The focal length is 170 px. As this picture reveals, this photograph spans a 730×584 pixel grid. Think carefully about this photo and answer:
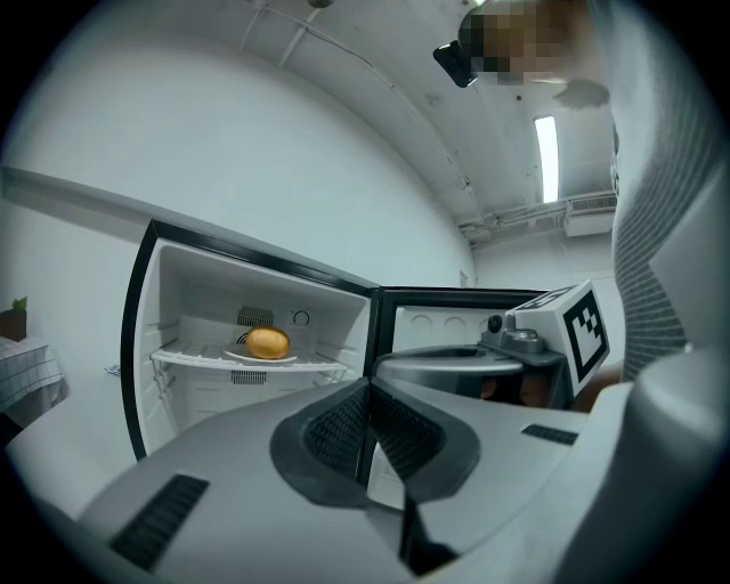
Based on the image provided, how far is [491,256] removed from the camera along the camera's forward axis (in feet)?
9.673

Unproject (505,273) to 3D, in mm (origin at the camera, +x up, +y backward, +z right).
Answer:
(348, -2680, 2587)

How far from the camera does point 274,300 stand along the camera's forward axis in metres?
0.427

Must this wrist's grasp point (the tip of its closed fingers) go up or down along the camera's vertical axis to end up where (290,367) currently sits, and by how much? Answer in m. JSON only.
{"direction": "down", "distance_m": 0.088}

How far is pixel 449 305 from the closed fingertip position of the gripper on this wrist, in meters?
0.226

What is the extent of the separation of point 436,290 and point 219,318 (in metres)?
0.478

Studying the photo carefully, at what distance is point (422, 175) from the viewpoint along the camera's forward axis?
200.1 centimetres

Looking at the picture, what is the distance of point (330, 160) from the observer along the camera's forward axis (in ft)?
3.558

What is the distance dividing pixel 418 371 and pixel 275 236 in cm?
96.2

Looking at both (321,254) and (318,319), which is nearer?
(318,319)

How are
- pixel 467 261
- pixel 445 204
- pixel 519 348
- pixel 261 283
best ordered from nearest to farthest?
1. pixel 519 348
2. pixel 261 283
3. pixel 445 204
4. pixel 467 261

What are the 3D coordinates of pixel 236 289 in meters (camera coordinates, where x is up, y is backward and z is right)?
(0.007, -0.357, -0.312)

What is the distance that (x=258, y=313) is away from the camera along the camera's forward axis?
396mm

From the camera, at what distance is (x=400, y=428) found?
71 mm

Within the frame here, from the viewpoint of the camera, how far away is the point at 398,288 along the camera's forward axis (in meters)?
0.335

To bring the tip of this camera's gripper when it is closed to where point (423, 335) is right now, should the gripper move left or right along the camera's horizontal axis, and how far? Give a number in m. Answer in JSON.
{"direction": "right", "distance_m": 0.096}

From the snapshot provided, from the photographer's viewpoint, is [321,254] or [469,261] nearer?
[321,254]

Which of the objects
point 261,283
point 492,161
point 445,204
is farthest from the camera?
point 445,204

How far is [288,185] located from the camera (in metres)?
0.878

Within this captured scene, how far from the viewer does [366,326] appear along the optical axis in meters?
0.361

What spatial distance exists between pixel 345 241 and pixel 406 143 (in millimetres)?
1600

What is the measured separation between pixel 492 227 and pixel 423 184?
1546 mm

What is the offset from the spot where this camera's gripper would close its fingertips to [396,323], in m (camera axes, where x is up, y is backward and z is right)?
(-0.005, -0.201, 0.047)

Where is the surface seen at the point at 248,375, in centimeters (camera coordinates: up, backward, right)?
(-21.3, -35.9, -29.9)

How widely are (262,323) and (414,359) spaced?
413 millimetres

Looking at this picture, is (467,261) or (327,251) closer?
(327,251)

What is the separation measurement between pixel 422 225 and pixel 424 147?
968 millimetres
